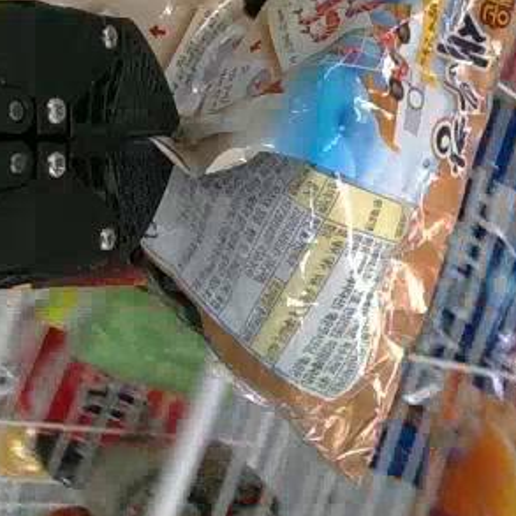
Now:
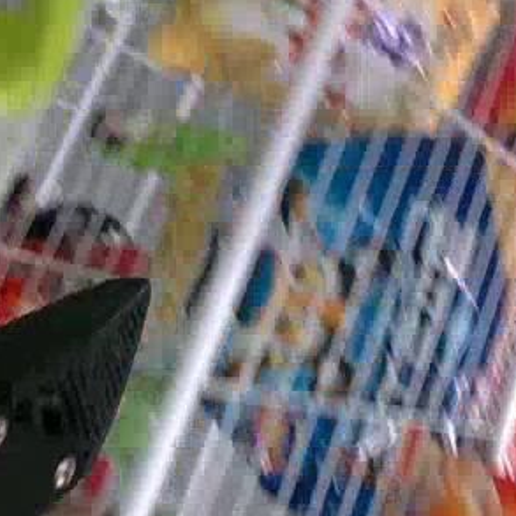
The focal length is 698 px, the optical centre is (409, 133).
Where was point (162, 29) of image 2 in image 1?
hidden
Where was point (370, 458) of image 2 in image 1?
[418, 403]
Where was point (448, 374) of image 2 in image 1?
[491, 323]
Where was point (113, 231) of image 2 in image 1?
hidden
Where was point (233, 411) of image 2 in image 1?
hidden
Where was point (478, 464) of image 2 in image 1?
[514, 406]
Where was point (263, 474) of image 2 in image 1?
hidden
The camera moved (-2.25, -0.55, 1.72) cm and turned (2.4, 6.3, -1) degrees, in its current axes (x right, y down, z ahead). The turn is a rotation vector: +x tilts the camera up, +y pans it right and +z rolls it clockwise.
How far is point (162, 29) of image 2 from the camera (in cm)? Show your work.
In image 1: hidden, so can't triangulate
Depth ~ 54.4 cm
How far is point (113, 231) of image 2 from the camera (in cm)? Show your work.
In image 1: hidden, so can't triangulate
Depth ~ 64.8 cm
